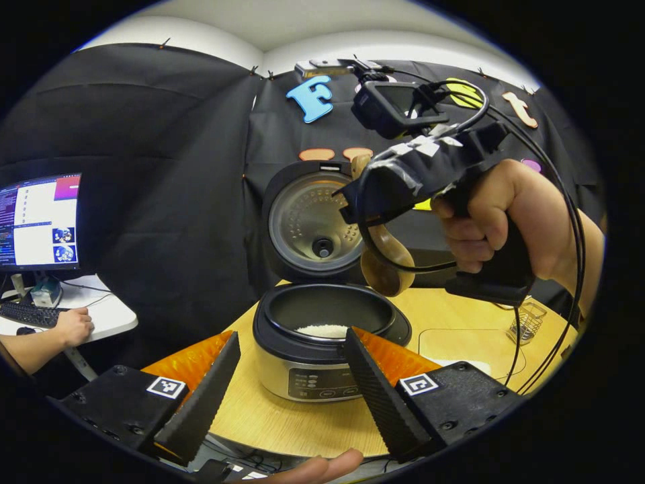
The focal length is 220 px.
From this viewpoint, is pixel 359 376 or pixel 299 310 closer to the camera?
pixel 359 376

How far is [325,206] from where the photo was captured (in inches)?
13.93

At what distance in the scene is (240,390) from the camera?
0.236 metres

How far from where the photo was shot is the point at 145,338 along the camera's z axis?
0.547 m

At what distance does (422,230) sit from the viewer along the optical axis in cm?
73.8

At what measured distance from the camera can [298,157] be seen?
0.858 meters

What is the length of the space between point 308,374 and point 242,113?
114.9 cm

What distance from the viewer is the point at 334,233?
37.6cm

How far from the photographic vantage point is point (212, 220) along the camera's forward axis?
79.3cm

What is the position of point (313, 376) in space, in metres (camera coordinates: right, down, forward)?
(-0.004, 0.157, 0.181)

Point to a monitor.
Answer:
[33, 222]

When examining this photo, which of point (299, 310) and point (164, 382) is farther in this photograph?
point (299, 310)

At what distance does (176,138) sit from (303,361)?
36.00 inches

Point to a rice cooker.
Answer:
(308, 349)

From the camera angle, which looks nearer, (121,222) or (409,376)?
(409,376)

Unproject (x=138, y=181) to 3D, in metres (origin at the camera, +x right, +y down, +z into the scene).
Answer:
(-0.647, -0.256, 0.520)

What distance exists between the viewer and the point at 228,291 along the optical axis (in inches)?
33.83

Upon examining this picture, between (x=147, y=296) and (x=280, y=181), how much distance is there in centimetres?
73.6

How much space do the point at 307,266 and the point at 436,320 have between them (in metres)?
0.407
